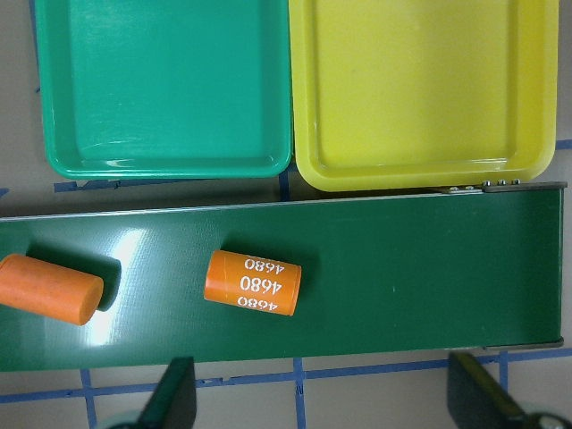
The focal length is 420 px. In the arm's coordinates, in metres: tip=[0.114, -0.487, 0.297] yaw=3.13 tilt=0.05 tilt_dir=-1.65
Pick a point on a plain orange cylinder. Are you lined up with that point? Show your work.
Plain orange cylinder: at (37, 286)
Spot straight below the gripper: (300, 261)
Gap right in the picture ~ -0.239 m
Gap up in the picture ~ -0.014 m
Picture right, in the arm's axes = (cos(yaw), sin(yaw)) = (cos(3.13), sin(3.13)) = (-1.000, 0.012)
Picture up, in the arm's axes = (-sin(yaw), cos(yaw)) = (-0.012, -1.000)
Move = gap right * picture right + gap up * picture up = -0.239 * (-1.000, 0.012) + (-0.014) * (-0.012, -1.000) = (0.239, 0.011) m
Target = tip + move = (0.114, -0.487) + (0.239, 0.011) = (0.353, -0.476) m
Distance to move = sqrt(0.239**2 + 0.011**2) = 0.239 m
Lined up (within 0.02 m)? 0.239 >= 0.02, so no
